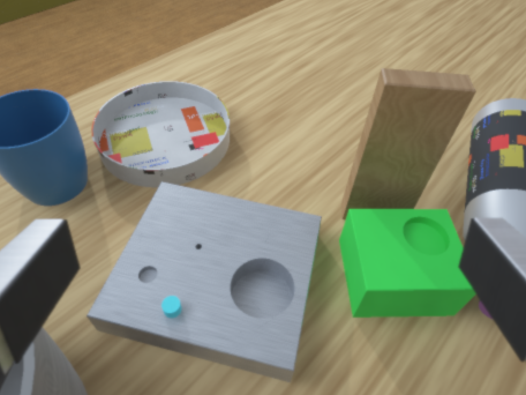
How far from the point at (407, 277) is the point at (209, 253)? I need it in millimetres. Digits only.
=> 111
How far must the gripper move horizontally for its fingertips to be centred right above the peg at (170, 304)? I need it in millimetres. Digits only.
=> 53
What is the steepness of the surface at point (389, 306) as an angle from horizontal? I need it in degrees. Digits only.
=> 90
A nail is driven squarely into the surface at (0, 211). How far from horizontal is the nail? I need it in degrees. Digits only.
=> 90
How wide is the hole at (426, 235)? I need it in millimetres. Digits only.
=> 27
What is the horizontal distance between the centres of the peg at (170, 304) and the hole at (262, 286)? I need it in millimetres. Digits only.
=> 49
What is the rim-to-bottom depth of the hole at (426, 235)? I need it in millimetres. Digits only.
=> 6
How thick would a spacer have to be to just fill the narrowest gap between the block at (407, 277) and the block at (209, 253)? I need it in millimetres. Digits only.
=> 15
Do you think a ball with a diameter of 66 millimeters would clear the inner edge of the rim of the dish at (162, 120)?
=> Yes.
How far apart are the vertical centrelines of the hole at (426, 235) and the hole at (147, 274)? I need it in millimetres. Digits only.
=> 160
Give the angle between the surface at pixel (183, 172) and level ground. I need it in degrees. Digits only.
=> 89
